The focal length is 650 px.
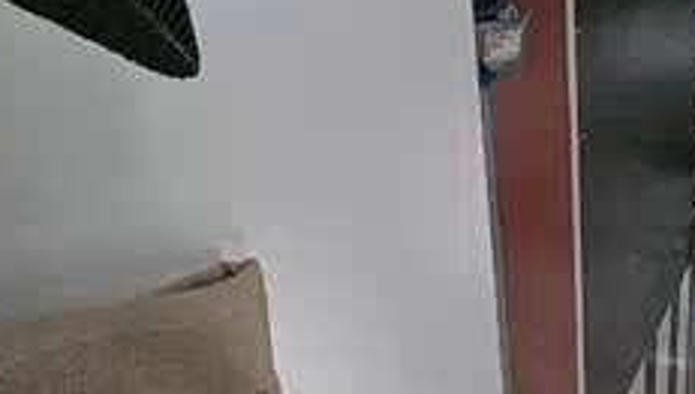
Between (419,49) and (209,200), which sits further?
(419,49)

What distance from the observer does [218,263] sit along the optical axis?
1.176ft

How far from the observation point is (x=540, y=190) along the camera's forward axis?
286.2 cm

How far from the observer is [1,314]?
273 millimetres

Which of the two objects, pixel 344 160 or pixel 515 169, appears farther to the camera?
pixel 515 169

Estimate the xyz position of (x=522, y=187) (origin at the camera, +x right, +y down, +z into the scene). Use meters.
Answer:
(0.739, -0.040, 2.694)

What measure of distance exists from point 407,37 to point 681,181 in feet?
18.809

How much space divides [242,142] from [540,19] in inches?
103.43

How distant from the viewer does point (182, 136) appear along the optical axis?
1.101ft

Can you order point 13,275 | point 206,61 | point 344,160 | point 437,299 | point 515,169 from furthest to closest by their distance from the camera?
point 515,169, point 437,299, point 344,160, point 206,61, point 13,275

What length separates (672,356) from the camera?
565.2 centimetres

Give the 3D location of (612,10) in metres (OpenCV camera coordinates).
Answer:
(1.466, -1.042, 3.500)

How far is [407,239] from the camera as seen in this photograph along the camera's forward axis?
0.492m

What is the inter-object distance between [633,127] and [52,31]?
4.247 meters

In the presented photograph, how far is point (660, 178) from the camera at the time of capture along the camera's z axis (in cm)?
476.5

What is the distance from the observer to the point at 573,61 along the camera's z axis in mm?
3076

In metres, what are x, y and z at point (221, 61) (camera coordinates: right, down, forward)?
(-0.062, -0.068, 0.351)

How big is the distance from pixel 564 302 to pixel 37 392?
323.3cm

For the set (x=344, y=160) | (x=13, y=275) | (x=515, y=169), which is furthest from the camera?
(x=515, y=169)

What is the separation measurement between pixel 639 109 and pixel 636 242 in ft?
3.027

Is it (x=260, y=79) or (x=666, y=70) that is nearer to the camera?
(x=260, y=79)

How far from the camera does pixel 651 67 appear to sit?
14.043 feet

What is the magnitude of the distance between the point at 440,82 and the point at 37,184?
313 millimetres
